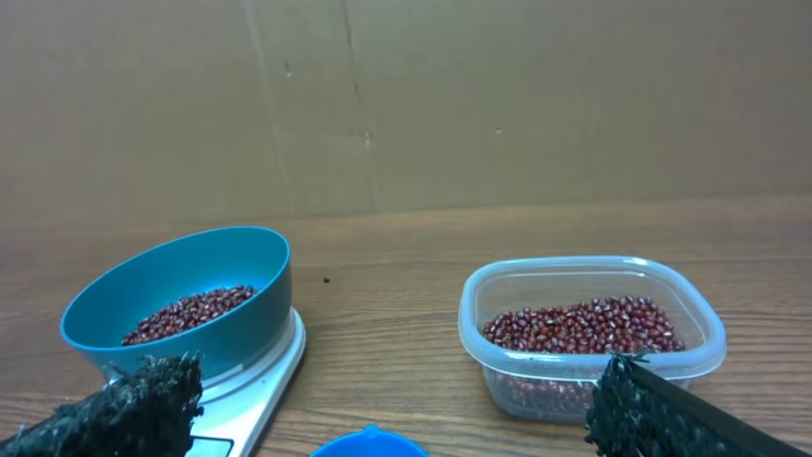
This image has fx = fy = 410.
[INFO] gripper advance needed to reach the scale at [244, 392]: 15.9 centimeters
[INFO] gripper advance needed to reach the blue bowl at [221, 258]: 28.0 centimeters
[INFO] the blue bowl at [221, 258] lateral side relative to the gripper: left
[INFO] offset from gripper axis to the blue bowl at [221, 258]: 18.0 centimeters left and 12.4 centimeters down
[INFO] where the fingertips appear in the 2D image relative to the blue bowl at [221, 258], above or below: below
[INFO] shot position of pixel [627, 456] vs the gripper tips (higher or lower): lower
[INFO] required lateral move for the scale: left
